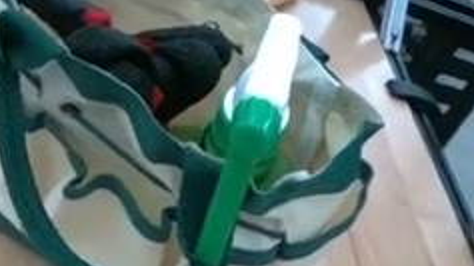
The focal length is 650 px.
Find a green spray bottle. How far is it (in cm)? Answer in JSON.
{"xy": [247, 129], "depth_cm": 20.4}
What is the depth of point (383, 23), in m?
0.759
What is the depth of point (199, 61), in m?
0.291
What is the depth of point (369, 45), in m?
0.731
